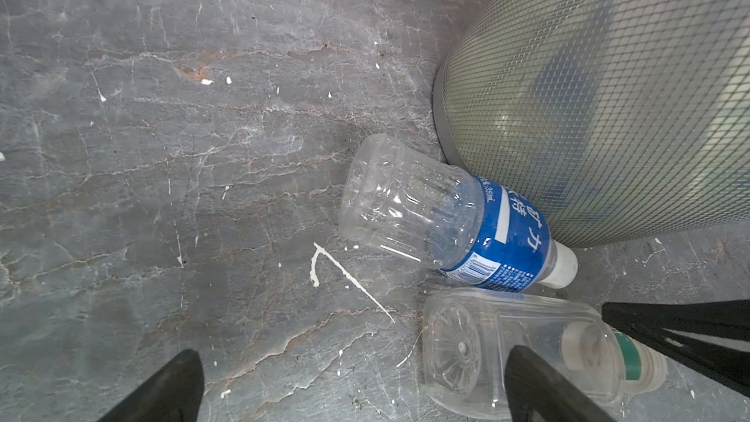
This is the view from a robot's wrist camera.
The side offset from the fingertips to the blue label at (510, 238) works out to 0.09 meters to the right.
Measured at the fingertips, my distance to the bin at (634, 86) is 0.18 meters.
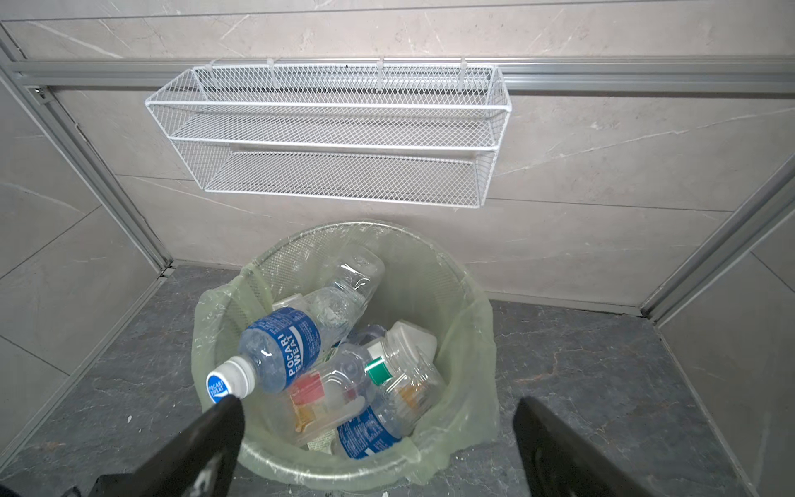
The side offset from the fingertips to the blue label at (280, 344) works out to 0.08 meters to the left.
